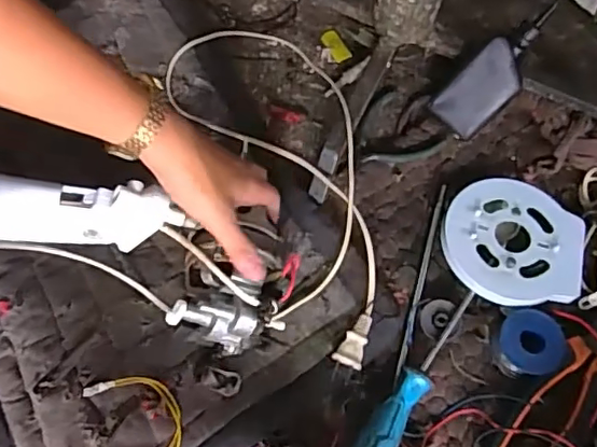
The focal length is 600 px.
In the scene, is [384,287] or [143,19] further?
[143,19]

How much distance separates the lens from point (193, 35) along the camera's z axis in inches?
25.08

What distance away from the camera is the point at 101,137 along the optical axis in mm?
385

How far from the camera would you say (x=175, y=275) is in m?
0.537

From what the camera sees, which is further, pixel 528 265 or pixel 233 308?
pixel 528 265

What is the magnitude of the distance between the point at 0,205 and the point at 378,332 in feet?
1.062

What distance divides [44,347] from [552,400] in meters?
0.435

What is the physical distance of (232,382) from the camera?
0.505m

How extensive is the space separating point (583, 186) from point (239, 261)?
34.9cm

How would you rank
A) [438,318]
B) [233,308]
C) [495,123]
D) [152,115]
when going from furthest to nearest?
[495,123] > [438,318] > [233,308] > [152,115]

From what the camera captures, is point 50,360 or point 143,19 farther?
point 143,19

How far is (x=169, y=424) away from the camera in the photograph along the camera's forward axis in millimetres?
497

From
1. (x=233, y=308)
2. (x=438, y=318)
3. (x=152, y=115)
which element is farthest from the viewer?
(x=438, y=318)

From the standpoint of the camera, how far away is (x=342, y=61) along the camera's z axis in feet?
2.094

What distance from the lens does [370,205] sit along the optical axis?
57.6cm

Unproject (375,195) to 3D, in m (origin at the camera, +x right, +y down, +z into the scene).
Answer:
(0.075, -0.027, 0.579)

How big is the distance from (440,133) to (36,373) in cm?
42.7

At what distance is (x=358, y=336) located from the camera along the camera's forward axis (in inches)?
20.09

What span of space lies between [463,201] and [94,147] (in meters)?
0.351

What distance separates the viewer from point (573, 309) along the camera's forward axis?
20.88 inches

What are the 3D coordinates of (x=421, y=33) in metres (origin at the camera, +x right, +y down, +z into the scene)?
(0.116, -0.178, 0.559)

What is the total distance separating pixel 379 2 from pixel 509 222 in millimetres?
231

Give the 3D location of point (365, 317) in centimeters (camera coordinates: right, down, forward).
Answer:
(5.8, 8.0, 51.7)
